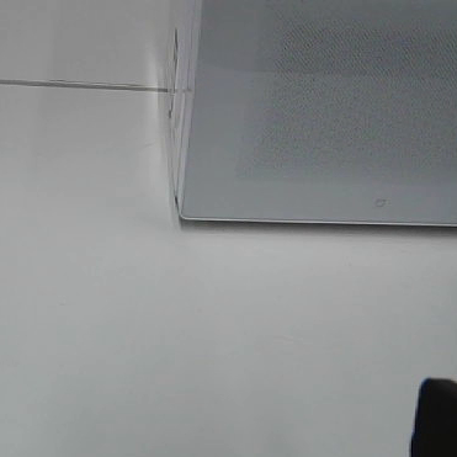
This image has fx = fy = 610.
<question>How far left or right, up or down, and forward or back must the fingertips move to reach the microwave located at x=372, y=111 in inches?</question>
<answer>Go 6.2 inches to the right, 0.8 inches up and 14.6 inches forward.</answer>
